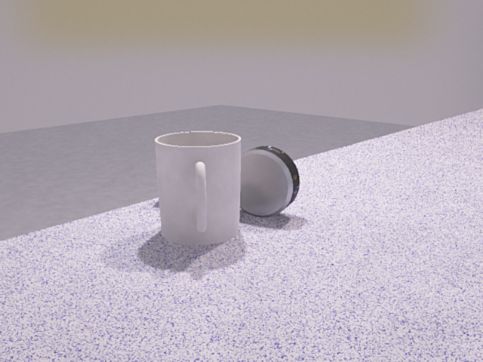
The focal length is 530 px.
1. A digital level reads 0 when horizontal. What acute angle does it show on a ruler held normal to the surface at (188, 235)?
2 deg.
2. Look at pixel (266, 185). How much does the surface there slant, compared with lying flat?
90 deg.
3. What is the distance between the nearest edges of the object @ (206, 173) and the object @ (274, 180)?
0.8 inches.
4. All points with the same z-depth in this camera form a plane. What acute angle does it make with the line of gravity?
15 deg.
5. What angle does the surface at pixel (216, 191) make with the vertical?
1 deg.
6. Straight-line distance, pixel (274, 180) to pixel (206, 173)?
4.4 inches.
